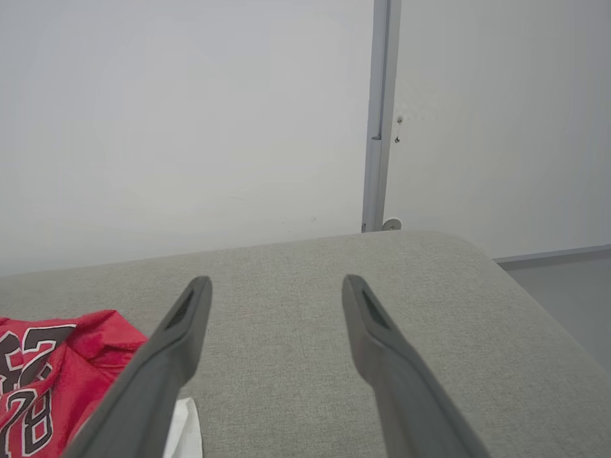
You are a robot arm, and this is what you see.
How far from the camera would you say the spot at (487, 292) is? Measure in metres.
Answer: Estimated at 0.406 metres.
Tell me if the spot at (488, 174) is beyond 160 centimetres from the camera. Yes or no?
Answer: no
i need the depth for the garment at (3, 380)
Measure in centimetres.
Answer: It's roughly 24.2 centimetres from the lens.
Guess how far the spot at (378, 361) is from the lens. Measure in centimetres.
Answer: Approximately 7.8 centimetres.
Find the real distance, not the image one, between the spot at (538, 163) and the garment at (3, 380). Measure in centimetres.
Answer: approx 102.1 centimetres
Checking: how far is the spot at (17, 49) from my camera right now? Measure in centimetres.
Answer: Maybe 45.4 centimetres.
